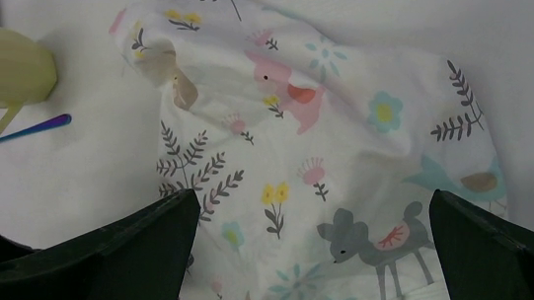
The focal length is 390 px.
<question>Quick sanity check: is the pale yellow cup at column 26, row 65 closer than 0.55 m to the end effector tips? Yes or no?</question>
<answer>yes</answer>
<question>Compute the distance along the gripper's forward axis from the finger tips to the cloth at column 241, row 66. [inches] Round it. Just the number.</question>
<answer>5</answer>
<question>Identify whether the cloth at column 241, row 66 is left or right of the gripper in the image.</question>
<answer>left</answer>
